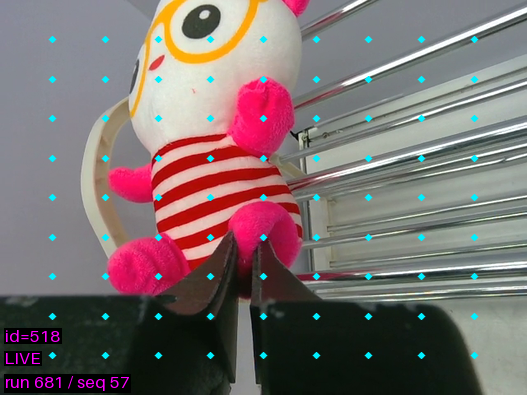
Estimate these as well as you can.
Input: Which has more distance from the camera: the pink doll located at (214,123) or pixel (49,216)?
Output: pixel (49,216)
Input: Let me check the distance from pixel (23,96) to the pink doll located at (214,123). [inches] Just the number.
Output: 7.5
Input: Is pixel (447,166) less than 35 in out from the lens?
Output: Yes
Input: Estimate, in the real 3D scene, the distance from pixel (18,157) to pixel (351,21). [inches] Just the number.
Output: 15.1
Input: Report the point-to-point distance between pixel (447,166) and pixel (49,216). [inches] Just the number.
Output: 19.5
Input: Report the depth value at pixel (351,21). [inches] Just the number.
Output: 15.7
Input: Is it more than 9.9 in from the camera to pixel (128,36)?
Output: Yes
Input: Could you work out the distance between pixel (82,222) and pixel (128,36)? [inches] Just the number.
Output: 8.3
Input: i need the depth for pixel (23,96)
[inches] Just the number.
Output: 9.5
